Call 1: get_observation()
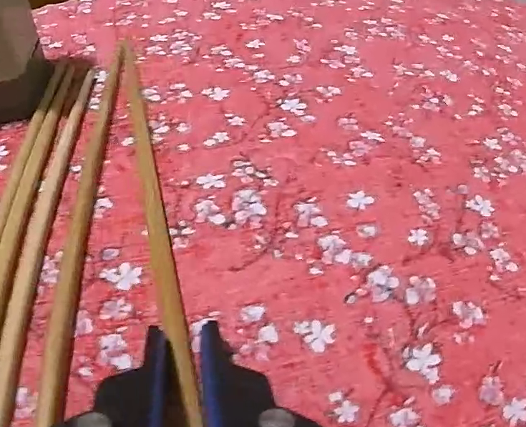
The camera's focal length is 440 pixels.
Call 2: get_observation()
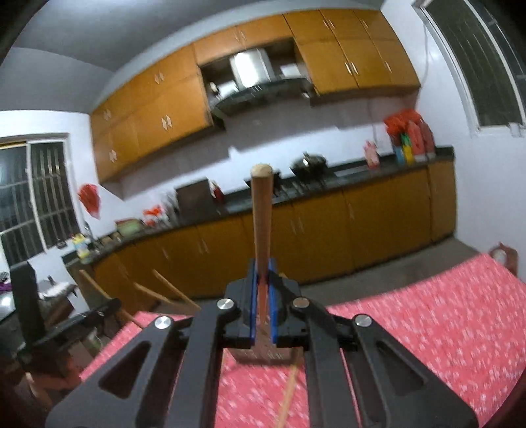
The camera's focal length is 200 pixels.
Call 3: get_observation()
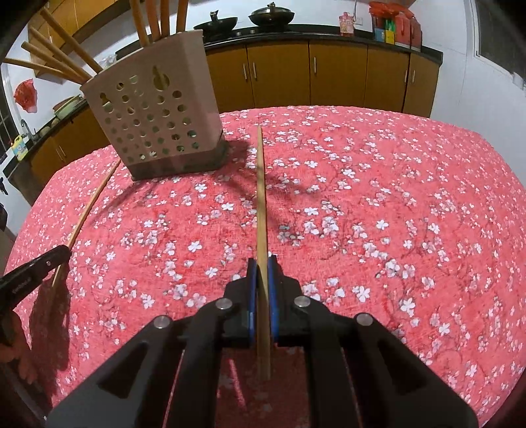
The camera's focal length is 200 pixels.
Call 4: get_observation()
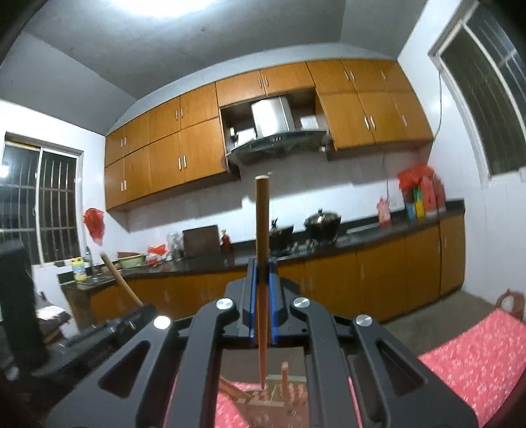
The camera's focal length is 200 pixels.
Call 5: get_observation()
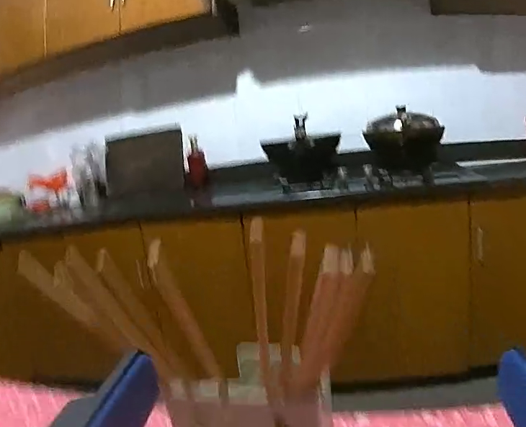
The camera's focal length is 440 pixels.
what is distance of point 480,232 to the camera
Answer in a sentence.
The camera sees point 480,232 at a depth of 1328 millimeters.

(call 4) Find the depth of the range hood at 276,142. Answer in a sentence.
The estimated depth of the range hood at 276,142 from the camera is 1501 millimeters.

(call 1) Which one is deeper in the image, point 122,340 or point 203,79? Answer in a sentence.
Out of point 203,79 and point 122,340, the one further from the camera is point 203,79.

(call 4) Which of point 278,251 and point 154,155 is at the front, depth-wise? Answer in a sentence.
For point 278,251 versus point 154,155, closer to the camera is point 278,251.

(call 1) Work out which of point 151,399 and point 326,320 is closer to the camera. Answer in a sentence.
Comparing how far point 151,399 and point 326,320 are from the camera, the nearer is point 151,399.

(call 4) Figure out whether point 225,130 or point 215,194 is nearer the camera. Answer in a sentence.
Between point 215,194 and point 225,130, the one that comes first in depth is point 225,130.

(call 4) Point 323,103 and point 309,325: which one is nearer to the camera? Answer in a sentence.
In the depth comparison of point 323,103 and point 309,325, the closer one is point 309,325.

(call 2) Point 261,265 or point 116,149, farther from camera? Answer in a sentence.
Of point 261,265 and point 116,149, the more remote from the camera is point 116,149.

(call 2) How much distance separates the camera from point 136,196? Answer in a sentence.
Along the camera's viewing axis, point 136,196 is 2187 millimeters out.

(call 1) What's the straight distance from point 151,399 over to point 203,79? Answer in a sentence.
In the real scene, point 151,399 and point 203,79 are separated by 175 millimeters, point to point.

